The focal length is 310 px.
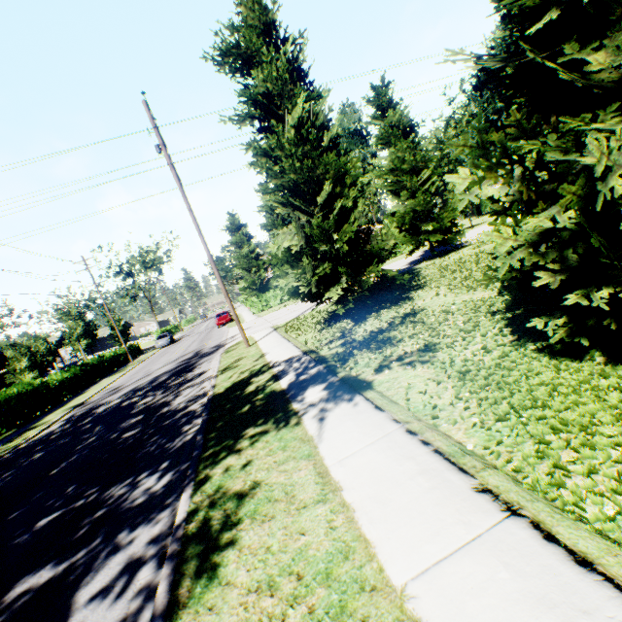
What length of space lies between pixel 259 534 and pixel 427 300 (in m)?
9.47

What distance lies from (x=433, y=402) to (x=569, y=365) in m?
1.83

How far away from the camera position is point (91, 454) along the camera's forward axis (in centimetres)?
860

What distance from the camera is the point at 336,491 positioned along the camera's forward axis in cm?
356

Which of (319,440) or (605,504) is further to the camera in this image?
(319,440)

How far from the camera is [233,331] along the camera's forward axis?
2552cm

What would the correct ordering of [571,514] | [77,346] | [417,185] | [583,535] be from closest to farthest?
[583,535] < [571,514] < [417,185] < [77,346]

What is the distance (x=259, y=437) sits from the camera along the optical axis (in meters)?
5.54

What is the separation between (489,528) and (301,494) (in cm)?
202

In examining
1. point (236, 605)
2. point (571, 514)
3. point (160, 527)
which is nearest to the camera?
point (571, 514)

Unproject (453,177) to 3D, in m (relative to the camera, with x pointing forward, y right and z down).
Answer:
(4.43, 2.03, -1.90)

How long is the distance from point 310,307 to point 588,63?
19.2m

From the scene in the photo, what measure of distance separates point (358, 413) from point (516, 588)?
307 cm

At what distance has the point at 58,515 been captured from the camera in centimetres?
581

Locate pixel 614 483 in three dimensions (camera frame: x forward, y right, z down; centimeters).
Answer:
(249, 243, 138)

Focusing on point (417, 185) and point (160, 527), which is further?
point (417, 185)

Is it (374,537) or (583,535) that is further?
(374,537)

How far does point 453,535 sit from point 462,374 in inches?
116

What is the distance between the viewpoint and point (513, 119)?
11.0ft

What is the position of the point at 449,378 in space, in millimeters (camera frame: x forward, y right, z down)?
(5242, 2334, 1139)

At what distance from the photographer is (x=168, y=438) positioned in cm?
757

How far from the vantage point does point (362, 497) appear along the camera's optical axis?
3336mm

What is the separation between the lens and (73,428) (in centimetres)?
1288
